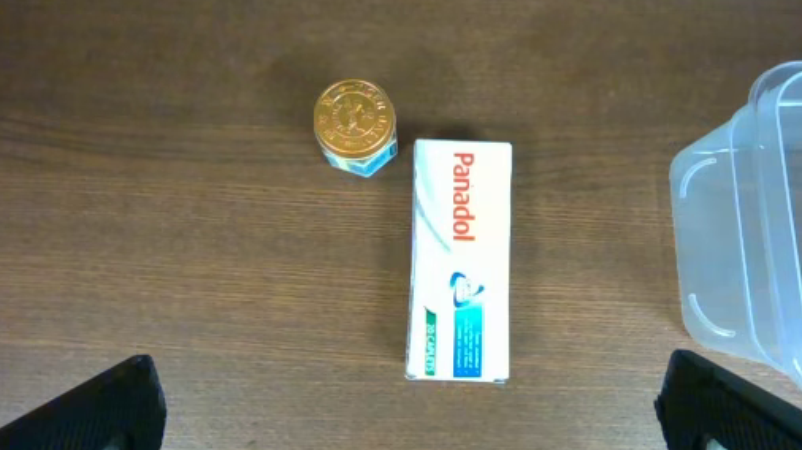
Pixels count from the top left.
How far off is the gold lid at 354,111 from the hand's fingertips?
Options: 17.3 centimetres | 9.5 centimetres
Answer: 17.3 centimetres
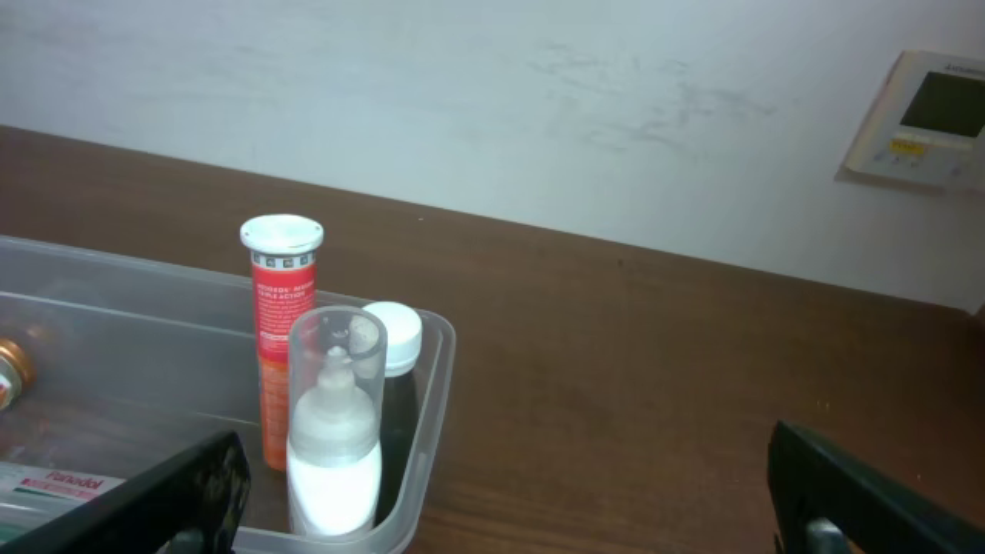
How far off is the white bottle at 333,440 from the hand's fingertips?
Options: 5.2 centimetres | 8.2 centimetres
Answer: 8.2 centimetres
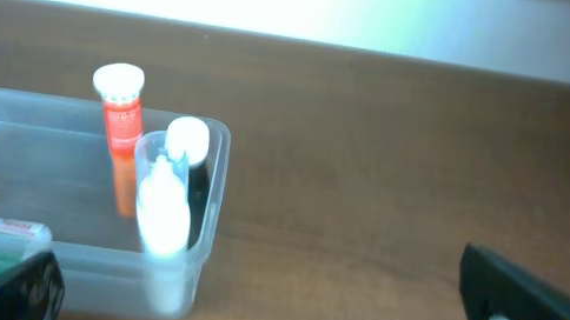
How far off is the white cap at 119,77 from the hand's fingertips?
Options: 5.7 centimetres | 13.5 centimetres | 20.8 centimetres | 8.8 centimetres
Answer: 20.8 centimetres
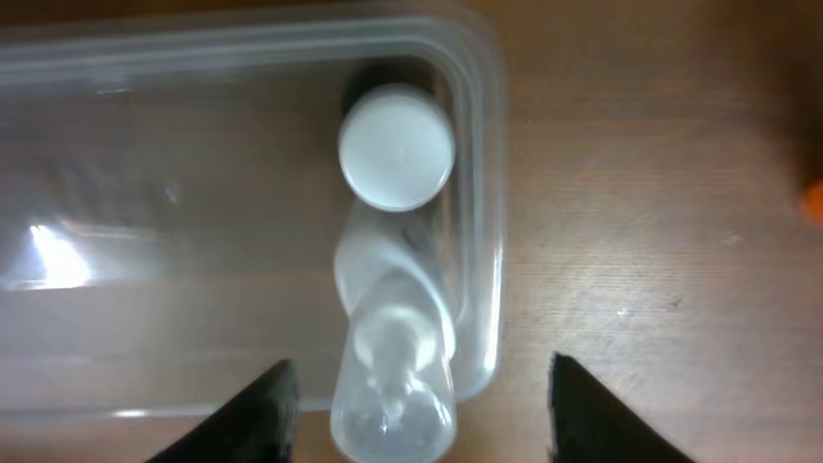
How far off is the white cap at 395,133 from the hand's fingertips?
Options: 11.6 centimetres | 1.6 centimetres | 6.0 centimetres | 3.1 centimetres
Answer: 6.0 centimetres
